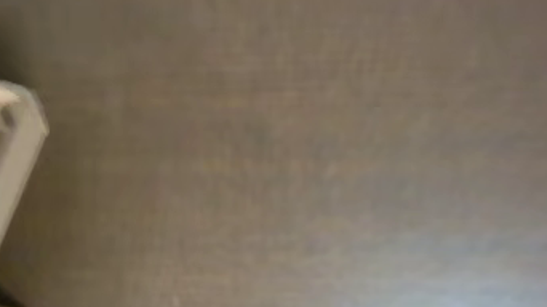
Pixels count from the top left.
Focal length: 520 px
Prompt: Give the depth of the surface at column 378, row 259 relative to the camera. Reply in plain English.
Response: The photo places the surface at column 378, row 259 at a depth of 32.5 cm.

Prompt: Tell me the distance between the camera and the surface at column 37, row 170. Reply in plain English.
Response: The camera is separated from the surface at column 37, row 170 by 31.8 cm.

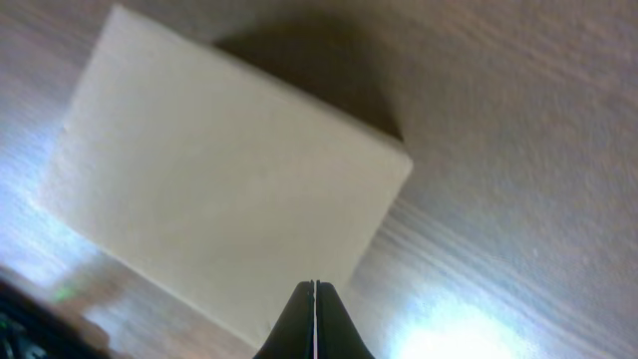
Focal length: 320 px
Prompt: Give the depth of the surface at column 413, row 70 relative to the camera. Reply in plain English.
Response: The photo places the surface at column 413, row 70 at a depth of 25.3 cm.

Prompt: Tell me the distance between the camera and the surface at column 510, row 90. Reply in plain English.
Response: The camera is separated from the surface at column 510, row 90 by 24.1 cm.

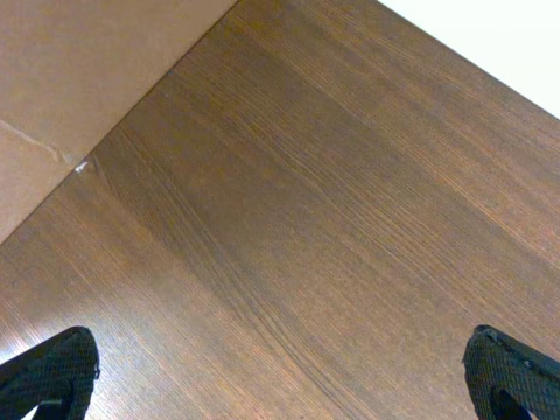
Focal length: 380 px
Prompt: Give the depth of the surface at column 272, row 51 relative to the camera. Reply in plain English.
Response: The photo places the surface at column 272, row 51 at a depth of 51.4 cm.

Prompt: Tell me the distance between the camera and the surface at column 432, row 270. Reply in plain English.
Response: The camera is separated from the surface at column 432, row 270 by 42.2 cm.

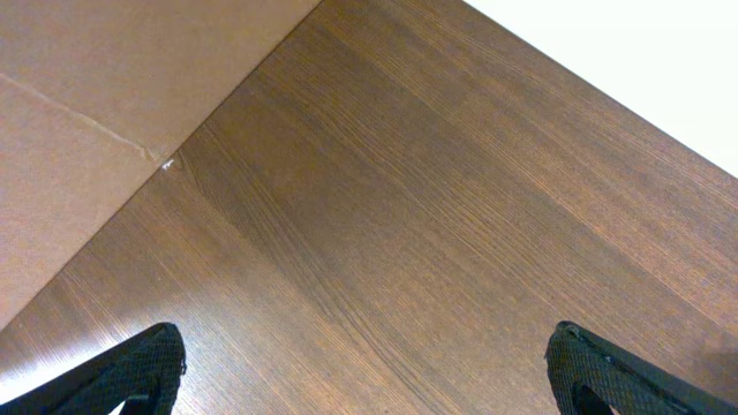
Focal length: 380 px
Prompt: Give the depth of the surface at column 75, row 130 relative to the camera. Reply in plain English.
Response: The photo places the surface at column 75, row 130 at a depth of 38.7 cm.

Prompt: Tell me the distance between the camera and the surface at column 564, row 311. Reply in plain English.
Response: The camera is separated from the surface at column 564, row 311 by 40.8 cm.

